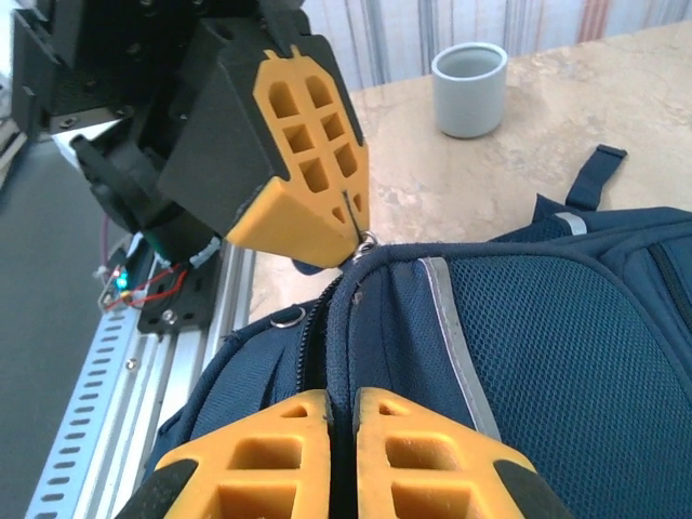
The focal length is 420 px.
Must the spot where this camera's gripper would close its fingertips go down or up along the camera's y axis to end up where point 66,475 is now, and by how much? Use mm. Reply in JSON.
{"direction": "down", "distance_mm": 132}

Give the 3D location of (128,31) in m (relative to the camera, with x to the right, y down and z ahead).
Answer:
(-0.054, -0.056, 0.103)

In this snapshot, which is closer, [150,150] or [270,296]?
[150,150]

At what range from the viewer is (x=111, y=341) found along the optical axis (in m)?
0.40

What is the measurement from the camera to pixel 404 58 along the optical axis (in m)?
0.60

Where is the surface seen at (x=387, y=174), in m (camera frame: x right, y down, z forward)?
(0.043, -0.091, 0.462)

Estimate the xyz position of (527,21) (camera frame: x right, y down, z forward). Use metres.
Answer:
(0.244, -0.323, 0.570)

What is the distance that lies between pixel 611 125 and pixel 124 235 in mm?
549

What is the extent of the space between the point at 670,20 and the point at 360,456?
74.7 centimetres

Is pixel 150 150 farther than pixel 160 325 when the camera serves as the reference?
No

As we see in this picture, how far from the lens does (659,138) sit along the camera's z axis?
0.40 m

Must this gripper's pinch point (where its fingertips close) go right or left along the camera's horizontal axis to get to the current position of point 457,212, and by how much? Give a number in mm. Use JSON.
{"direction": "right", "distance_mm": 105}

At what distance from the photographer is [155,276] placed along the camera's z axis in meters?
0.42

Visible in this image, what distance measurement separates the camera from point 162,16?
106 millimetres

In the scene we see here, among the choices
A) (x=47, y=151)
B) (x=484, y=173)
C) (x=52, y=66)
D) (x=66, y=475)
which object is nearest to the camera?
(x=52, y=66)

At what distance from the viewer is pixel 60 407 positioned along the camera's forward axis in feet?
1.21

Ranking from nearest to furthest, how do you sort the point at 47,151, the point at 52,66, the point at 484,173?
1. the point at 52,66
2. the point at 484,173
3. the point at 47,151

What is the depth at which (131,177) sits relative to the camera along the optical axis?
1.048ft

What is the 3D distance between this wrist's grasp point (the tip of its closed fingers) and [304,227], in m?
0.05

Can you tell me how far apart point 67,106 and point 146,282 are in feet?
1.12

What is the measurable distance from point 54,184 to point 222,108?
25.05 inches

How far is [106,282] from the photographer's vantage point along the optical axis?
442 mm

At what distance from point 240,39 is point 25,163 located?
73.7 centimetres

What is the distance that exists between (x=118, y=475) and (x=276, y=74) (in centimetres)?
33.2

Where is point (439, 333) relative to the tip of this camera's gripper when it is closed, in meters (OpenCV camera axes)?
(0.029, -0.011, 0.043)

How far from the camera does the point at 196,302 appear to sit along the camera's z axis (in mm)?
391
